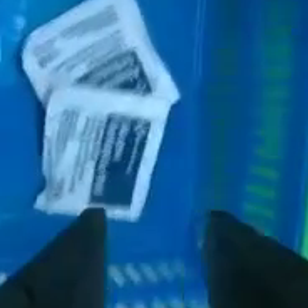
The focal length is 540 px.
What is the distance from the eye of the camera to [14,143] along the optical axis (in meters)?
0.194

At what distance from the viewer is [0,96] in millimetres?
189

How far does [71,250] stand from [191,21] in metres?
0.149

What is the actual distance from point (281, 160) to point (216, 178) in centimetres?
3.2

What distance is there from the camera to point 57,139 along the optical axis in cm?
19.4

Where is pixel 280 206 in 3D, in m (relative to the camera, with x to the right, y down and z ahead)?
(0.043, 0.018, 0.191)

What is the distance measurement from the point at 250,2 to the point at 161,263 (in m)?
0.104

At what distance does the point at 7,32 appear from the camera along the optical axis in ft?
0.609

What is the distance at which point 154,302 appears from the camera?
19.1 cm

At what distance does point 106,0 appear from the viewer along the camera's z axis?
0.194 meters

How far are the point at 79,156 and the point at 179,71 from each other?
0.174ft

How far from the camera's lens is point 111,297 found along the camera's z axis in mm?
191

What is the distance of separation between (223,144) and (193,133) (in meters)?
0.014

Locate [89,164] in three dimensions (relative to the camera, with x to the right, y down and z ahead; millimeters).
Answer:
(-24, 4, 201)

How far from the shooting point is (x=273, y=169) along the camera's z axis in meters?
0.193

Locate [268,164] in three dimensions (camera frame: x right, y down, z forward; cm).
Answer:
(4.0, 0.4, 19.5)

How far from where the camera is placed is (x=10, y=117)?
192mm

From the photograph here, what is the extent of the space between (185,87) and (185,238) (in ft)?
0.199
